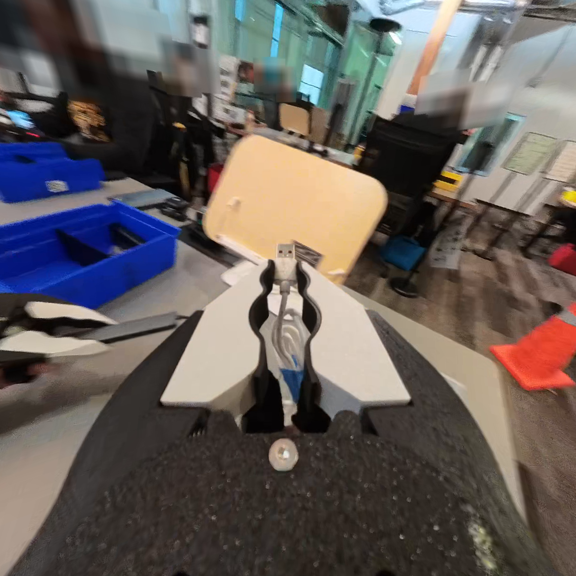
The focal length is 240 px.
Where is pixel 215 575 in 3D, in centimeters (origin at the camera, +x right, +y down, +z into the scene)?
(-1.1, 4.3, 3.6)

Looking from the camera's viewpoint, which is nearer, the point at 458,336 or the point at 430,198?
the point at 458,336

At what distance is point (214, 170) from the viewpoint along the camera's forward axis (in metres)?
2.660

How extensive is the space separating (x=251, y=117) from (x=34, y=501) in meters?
2.927

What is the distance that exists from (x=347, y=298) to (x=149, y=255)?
1.755ft

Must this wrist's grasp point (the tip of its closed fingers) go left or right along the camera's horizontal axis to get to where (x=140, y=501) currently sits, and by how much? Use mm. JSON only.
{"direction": "left", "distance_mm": 26}

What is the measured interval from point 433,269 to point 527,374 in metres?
1.182

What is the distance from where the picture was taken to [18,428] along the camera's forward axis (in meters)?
0.308

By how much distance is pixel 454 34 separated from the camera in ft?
13.428

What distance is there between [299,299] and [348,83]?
1788mm

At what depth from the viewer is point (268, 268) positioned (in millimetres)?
124

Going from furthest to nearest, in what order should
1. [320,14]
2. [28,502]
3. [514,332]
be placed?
1. [320,14]
2. [514,332]
3. [28,502]

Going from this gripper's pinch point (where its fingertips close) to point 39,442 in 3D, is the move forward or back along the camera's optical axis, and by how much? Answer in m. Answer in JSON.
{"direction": "forward", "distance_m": 0.150}

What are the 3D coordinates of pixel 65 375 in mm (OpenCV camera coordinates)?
(-338, 133, 366)

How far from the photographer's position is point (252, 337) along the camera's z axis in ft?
0.270

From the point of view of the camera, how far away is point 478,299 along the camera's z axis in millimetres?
2106

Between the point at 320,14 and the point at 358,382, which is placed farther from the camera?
the point at 320,14

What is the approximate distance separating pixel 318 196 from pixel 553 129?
6415mm

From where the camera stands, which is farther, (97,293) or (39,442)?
(97,293)

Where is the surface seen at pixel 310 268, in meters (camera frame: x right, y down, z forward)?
(0.011, -0.010, 0.123)

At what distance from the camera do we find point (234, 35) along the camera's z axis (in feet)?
15.749

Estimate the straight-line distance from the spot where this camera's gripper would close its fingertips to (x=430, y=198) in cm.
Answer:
233.3

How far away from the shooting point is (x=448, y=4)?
3.202 metres

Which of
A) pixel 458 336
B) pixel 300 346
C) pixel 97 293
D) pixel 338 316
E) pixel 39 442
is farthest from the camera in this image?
pixel 458 336

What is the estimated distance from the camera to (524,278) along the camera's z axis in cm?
266.7

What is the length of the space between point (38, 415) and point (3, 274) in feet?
1.084

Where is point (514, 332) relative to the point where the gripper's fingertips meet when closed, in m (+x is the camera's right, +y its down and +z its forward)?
(1.723, 0.353, 1.682)
